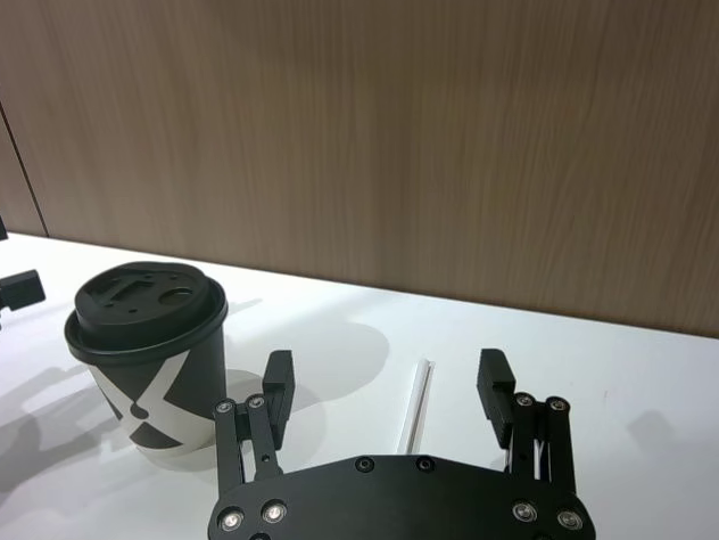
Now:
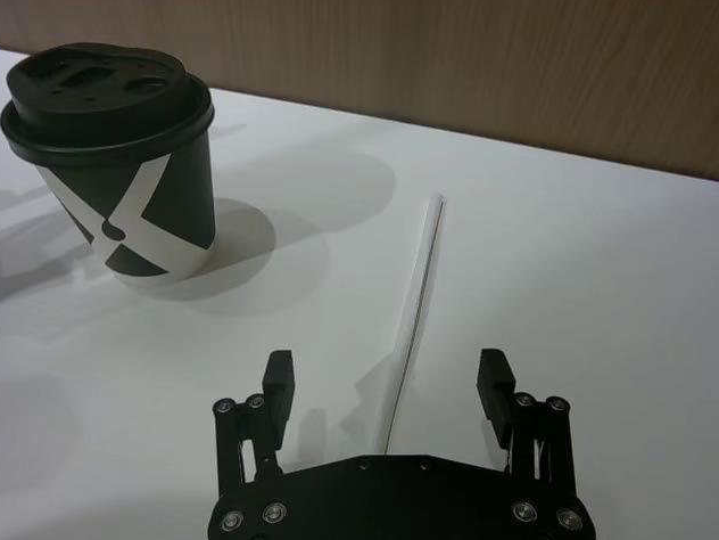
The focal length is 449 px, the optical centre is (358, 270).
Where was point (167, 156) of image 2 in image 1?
[187, 351]
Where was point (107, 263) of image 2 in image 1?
[131, 437]
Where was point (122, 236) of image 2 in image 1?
[146, 415]
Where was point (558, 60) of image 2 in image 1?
[520, 240]
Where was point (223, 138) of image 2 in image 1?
[237, 314]
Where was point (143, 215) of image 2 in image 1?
[165, 398]
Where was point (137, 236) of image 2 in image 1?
[158, 415]
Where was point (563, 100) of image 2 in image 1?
[532, 270]
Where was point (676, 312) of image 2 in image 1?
[654, 471]
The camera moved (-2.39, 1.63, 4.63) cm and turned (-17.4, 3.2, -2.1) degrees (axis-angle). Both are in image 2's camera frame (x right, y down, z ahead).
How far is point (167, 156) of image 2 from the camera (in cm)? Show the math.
Match in image 1: (187, 351)
Lens distortion: small
Corrected for the turn = (187, 351) rotated by (17.4, -3.2, 2.1) degrees = (158, 207)
Disparity in y = 207 - 156 = 51 px
Pixels from centre = 207 - 270 = -63 px
Depth = (focal length · move down - pixels from centre · move ahead) / disparity = (449 · 1.63 - (-63) · 4.63) / 51 = (731.87 - (-291.69)) / 51 = 1023.56 / 51 = 20.1 cm
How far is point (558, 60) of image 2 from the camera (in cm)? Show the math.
Match in image 1: (520, 240)
Lens distortion: small
Corrected for the turn = (520, 240) rotated by (17.4, -3.2, 2.1) degrees = (505, 104)
Disparity in x = 505 - 558 = -53 px
Pixels from centre = 505 - 358 = 147 px
Depth = (focal length · move right - pixels from centre · move ahead) / disparity = (449 · (-2.39) - 147 · 4.63) / (-53) = (-1073.11 - 680.61) / (-53) = -1753.72 / (-53) = 33.1 cm
